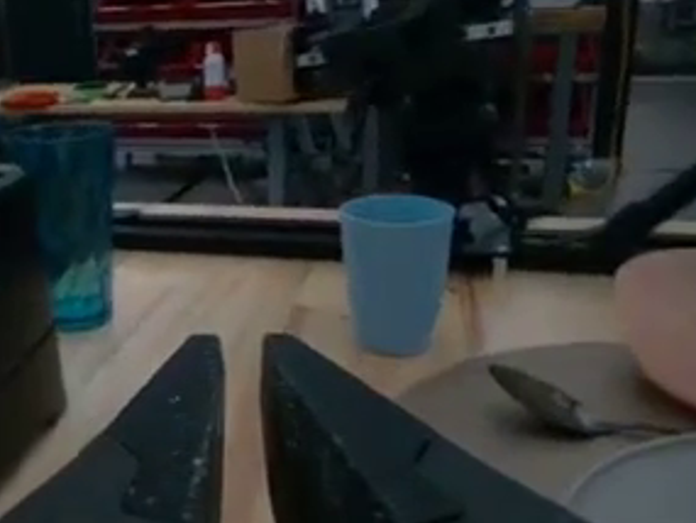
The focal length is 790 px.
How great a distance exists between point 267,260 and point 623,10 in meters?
3.549

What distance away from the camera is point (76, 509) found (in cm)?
5.8

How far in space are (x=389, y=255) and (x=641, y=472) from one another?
194 millimetres

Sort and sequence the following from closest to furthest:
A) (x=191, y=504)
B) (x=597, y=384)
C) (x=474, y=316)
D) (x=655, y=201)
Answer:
(x=191, y=504) → (x=597, y=384) → (x=474, y=316) → (x=655, y=201)

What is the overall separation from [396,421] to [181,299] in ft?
2.015

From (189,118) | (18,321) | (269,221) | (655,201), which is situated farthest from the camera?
(189,118)

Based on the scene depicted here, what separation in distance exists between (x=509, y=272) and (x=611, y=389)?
0.222 metres

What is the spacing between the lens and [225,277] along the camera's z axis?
72.5 cm

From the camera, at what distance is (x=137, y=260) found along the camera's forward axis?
76.7cm

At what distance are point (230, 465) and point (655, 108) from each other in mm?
5652

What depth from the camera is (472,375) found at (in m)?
0.557

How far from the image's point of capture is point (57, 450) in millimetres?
443

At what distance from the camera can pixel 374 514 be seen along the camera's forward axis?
0.067 metres

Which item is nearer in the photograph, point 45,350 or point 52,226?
point 45,350

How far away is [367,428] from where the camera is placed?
78 millimetres

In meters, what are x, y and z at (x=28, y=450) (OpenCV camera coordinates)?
(-0.185, 0.111, 0.437)

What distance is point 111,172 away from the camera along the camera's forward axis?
0.615 metres

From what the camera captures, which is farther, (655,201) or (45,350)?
(655,201)

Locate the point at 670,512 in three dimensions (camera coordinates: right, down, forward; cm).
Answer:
(14.8, 11.8, 41.5)

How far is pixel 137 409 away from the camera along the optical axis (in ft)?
0.259

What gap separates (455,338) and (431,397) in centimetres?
9.9

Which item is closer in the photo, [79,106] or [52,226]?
[52,226]

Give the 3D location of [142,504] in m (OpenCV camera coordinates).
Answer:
(-0.016, 0.019, 0.060)
